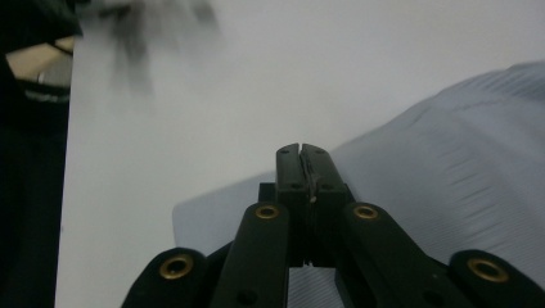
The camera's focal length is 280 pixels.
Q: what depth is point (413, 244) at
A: About 0.061 m
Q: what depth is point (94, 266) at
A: About 0.182 m
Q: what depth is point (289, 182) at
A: About 0.083 m
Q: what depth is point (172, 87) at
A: About 0.263 m
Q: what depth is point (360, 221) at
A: About 0.069 m
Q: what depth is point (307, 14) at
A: About 0.297 m
